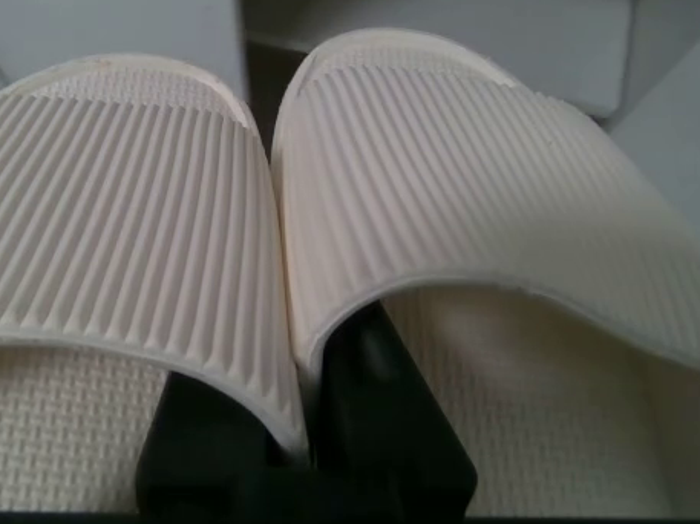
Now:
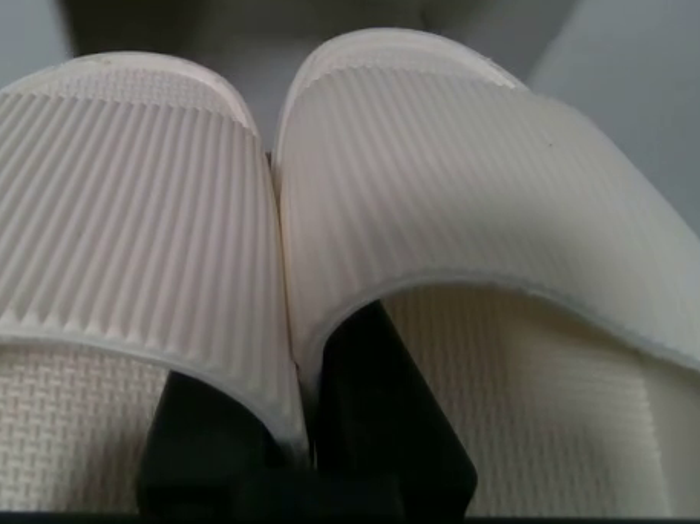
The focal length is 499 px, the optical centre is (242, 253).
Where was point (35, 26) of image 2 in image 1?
out of view
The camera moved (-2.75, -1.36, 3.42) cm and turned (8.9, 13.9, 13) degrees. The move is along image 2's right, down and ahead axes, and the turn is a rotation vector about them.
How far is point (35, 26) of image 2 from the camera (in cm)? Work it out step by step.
In image 1: out of view, so can't triangulate
Depth by eye ≈ 25.5 cm
